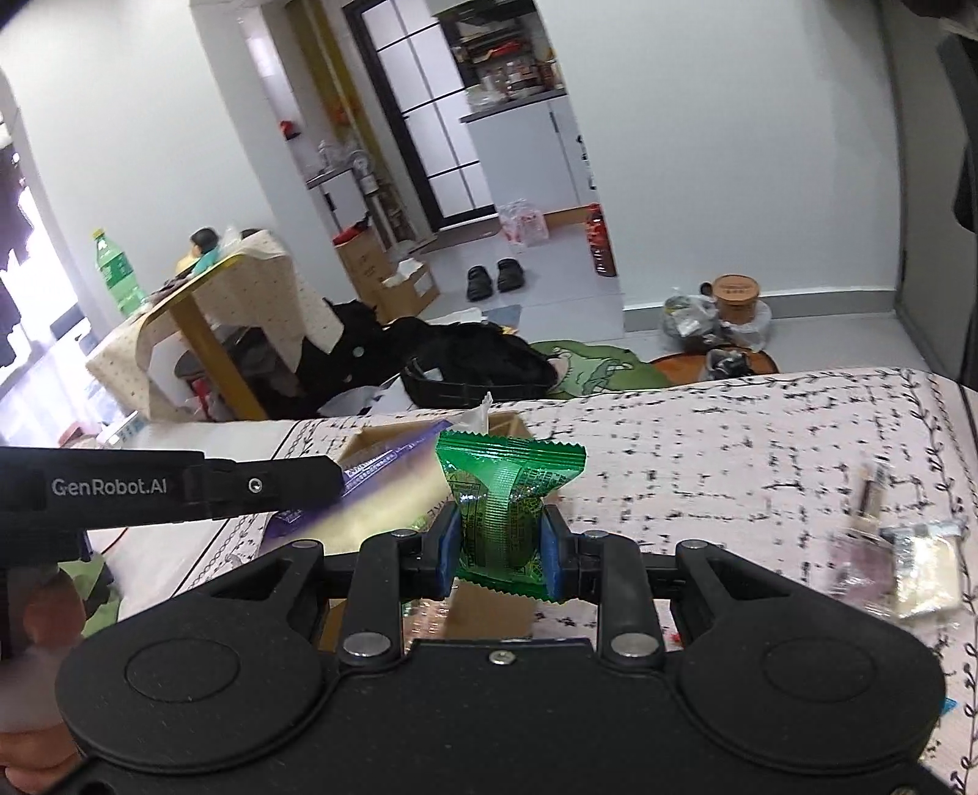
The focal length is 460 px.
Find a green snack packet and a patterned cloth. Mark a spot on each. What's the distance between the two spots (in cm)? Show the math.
Green snack packet: pixel (500, 479), depth ≈ 13.4 cm
Patterned cloth: pixel (749, 465), depth ≈ 30.4 cm
Gap across the image ≈ 18.6 cm
Depth gap = 30.4 − 13.4 = 17.0 cm
Straight-line distance = √(gap across the image² + depth gap²) = √(18.6² + 17.0²) = 25.2 cm
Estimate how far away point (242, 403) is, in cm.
103.7
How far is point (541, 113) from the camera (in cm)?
196.1
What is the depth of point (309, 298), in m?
1.062
